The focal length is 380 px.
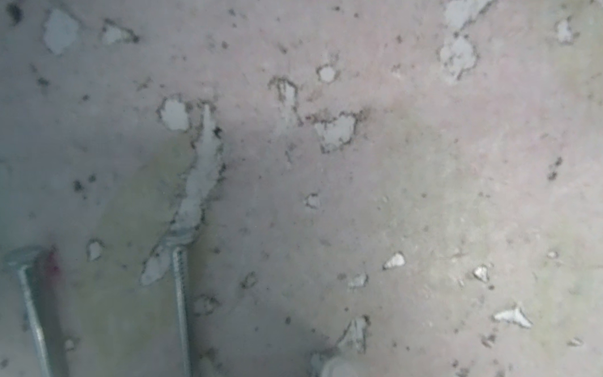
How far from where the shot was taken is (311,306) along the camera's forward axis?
9.2cm

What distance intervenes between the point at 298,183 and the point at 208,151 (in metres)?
0.020

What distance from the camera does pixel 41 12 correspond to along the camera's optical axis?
0.078m

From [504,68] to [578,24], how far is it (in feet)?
0.061

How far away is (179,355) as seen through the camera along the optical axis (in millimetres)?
95

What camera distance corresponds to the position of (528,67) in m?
0.080

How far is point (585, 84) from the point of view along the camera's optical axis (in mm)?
80

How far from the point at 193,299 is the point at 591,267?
0.099 m

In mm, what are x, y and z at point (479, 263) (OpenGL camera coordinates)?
(44, -17, -90)

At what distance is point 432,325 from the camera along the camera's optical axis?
94 mm

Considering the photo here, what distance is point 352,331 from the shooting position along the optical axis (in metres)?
0.094

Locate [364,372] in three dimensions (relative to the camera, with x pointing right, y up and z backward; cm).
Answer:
(1.6, -4.3, -9.6)

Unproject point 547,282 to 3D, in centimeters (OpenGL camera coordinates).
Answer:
(6.3, -2.2, -9.2)

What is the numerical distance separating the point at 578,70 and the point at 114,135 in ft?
0.336

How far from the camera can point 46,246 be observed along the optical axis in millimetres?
89

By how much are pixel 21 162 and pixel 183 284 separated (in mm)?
41

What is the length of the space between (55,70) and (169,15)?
2.5 cm

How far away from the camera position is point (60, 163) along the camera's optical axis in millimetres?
85
